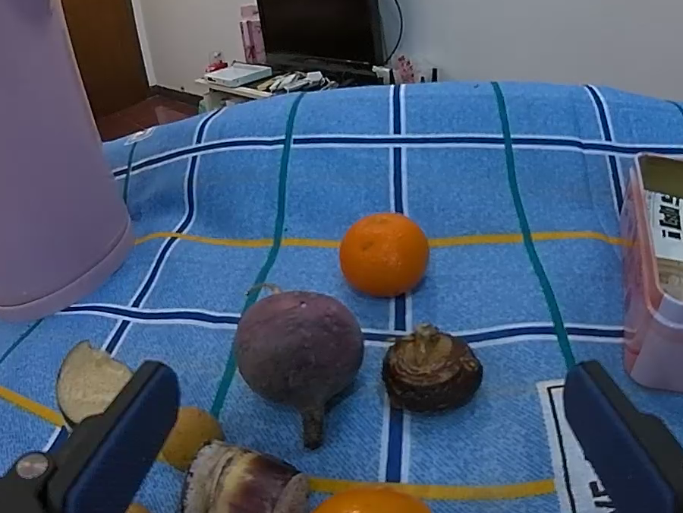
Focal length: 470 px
(1) Does the dark television fall short of being as far from the camera as the purple fruit located at x=300, y=349?
[A] no
[B] yes
Solution: [A]
(2) Under the rule 'ignore the dark television unless it is the nearer of it and the purple fruit located at x=300, y=349 to the lens', is the dark television ignored?
[A] no
[B] yes
Solution: [B]
